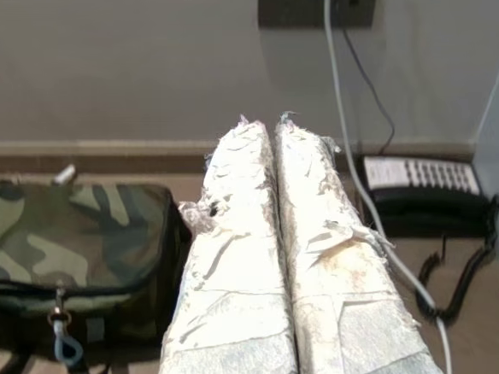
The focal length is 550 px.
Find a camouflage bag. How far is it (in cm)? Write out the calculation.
Position in the image: (56, 265)
Endpoints: (58, 360), (62, 186)
Size in pixels = sqrt((62 - 58)^2 + (360 - 186)^2) = 174 px
Physical size: about 25.3 cm
Depth = focal length * physical size / size in pixels = 550 * 25.3 / 174 = 80.0 cm
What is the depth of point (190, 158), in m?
1.070
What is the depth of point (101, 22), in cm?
86.7
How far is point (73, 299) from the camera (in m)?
0.736
